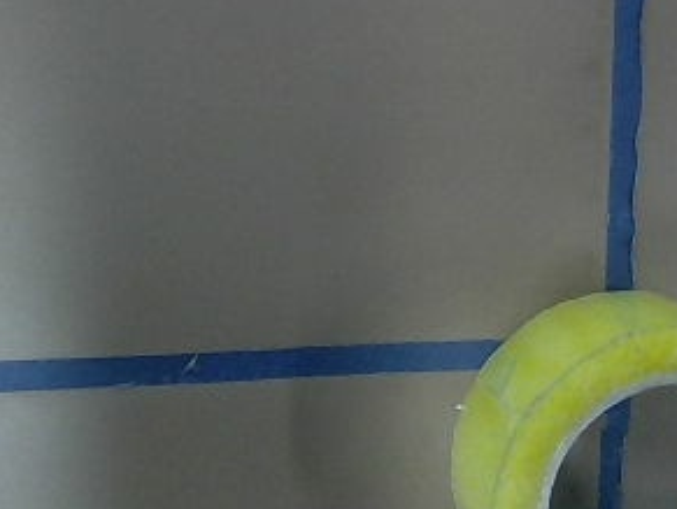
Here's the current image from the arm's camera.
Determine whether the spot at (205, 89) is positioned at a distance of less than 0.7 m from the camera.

yes

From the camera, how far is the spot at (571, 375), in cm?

30.9

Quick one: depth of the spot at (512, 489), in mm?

309

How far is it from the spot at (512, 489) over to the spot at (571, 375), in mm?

36

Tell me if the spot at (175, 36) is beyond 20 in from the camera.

no

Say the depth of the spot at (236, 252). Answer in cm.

34.0

